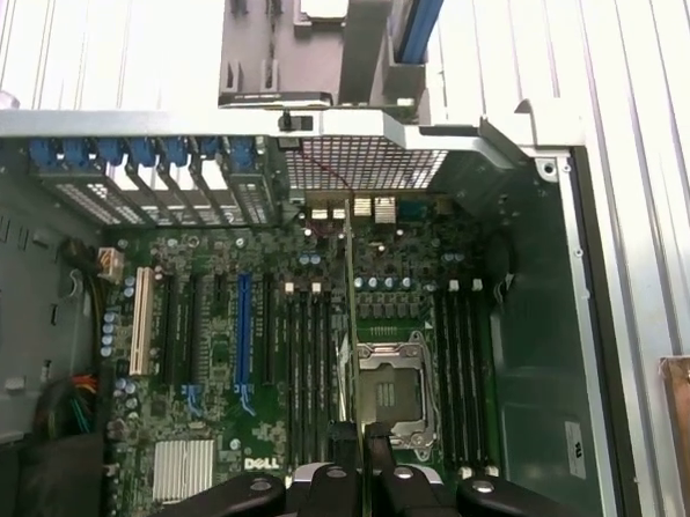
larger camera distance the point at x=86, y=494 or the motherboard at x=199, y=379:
the motherboard at x=199, y=379
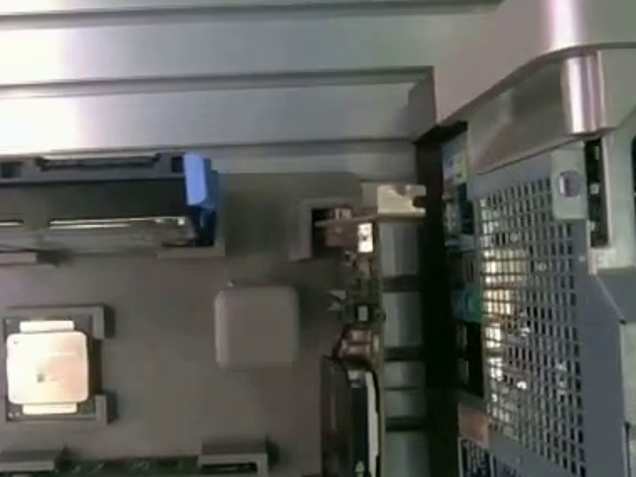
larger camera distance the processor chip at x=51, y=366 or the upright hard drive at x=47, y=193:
the processor chip
